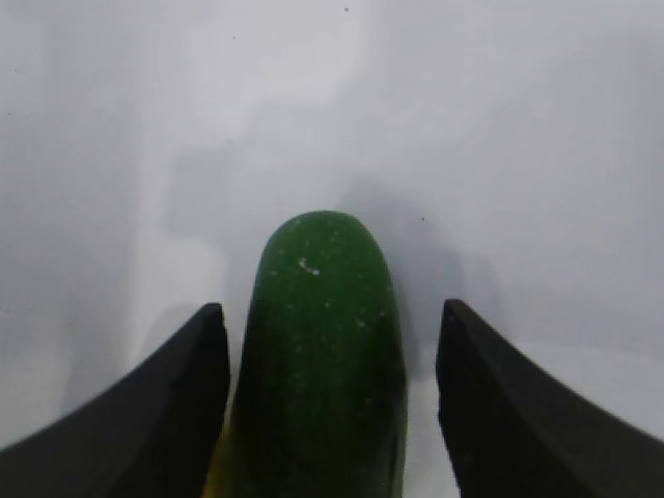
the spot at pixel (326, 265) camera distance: 11.3 cm
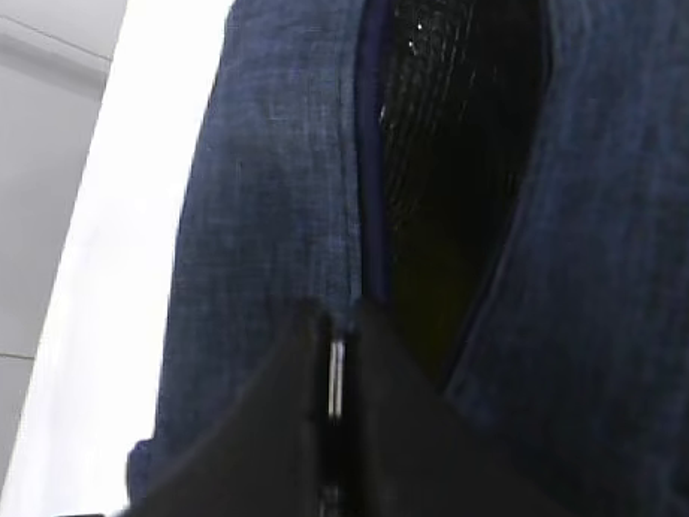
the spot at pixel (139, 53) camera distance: 72.4 cm
